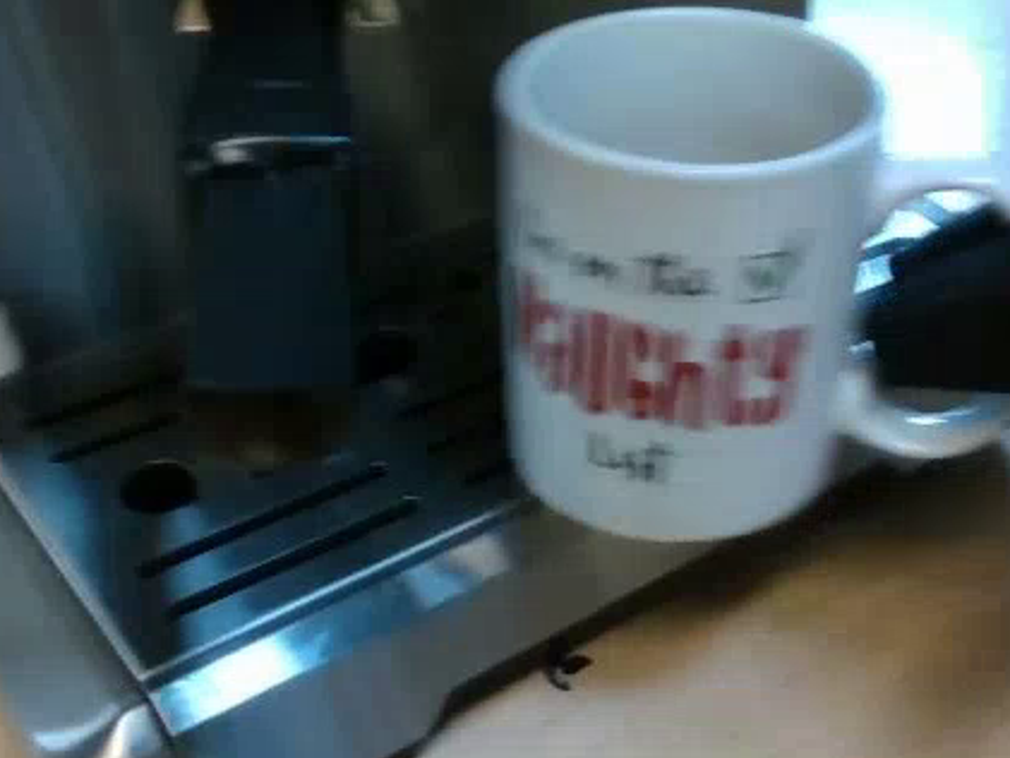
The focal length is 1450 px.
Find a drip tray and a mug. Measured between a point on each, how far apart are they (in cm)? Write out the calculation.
Drip tray: at (277, 533), depth ≈ 34.7 cm
Mug: at (684, 281), depth ≈ 28.9 cm
Offset in the image plane ≈ 10.8 cm
Depth offset = 34.7 − 28.9 = 5.8 cm
Total distance = √(offset in the image plane² + depth offset²) = √(10.8² + 5.8²) = 12.3 cm
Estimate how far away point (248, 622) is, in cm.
32.7
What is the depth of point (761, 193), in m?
0.277
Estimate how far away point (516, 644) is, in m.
0.368
